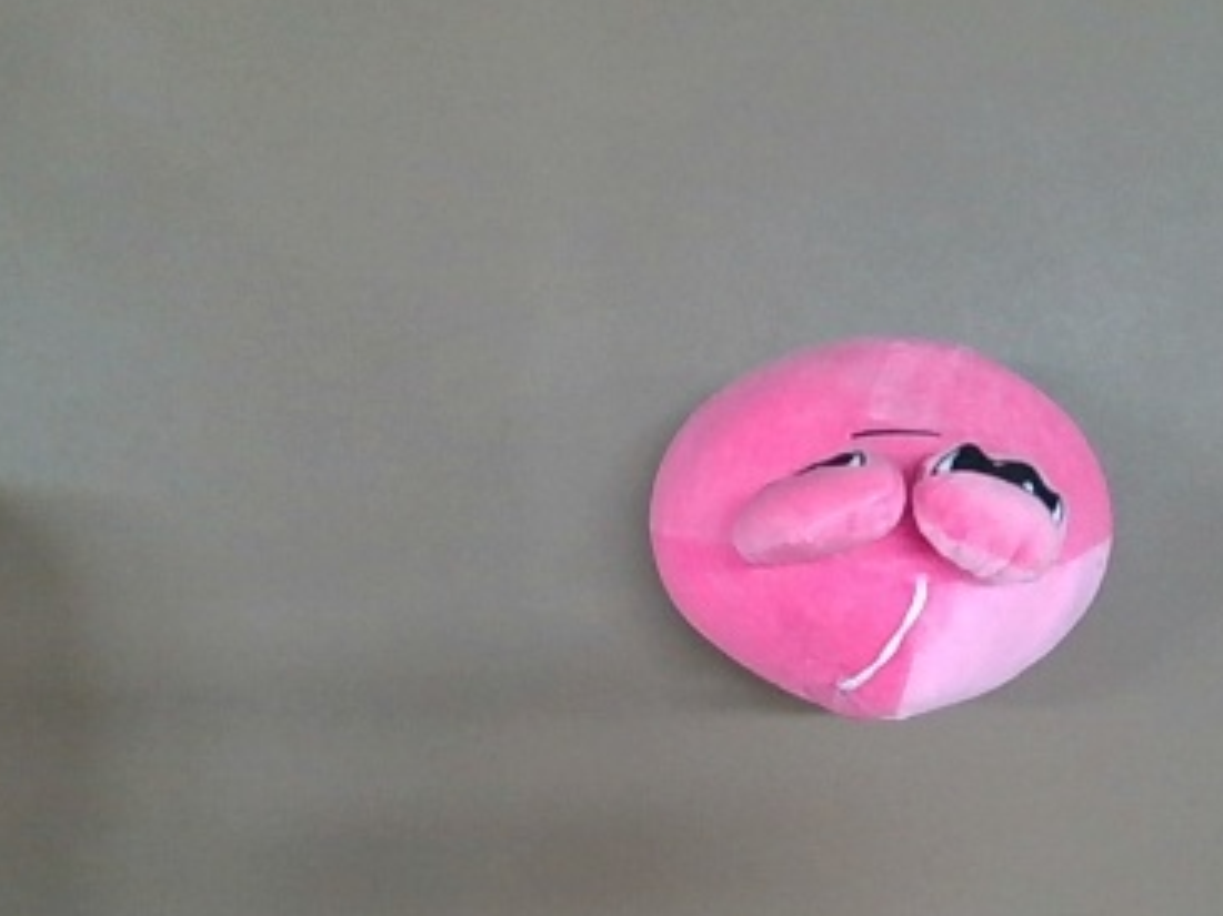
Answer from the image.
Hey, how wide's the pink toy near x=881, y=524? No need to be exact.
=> 16 cm
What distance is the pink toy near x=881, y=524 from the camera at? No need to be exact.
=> 44 cm
